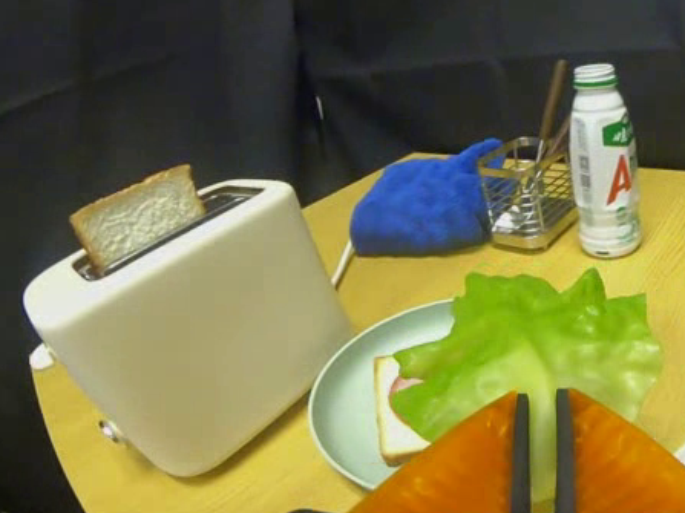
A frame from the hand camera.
Input: The white bottle @ 604,166 closer than 0.2 metres to the lens? (Y/N)
Output: N.
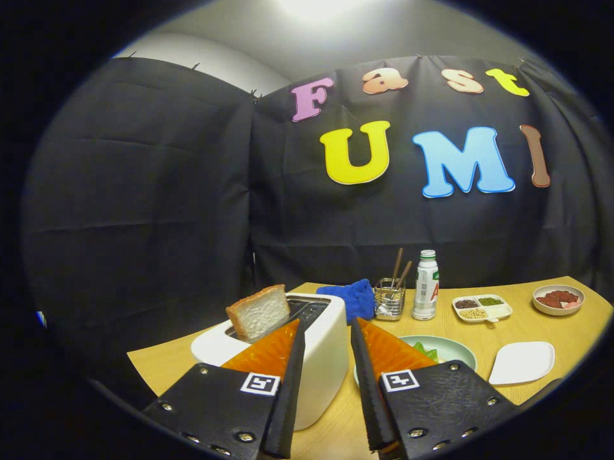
Input: The spot at 422,101 closer than 0.43 metres to the lens? (Y/N)
Output: N.
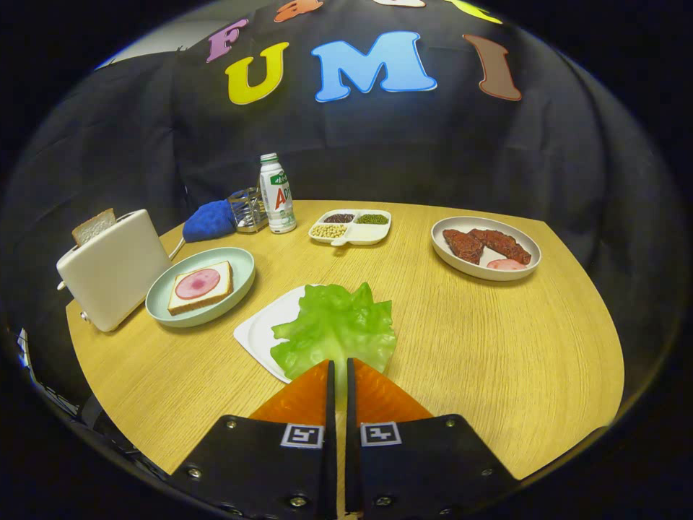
Input: The spot at 274,279 closer than 0.9 metres to the lens? (Y/N)
Output: Y.
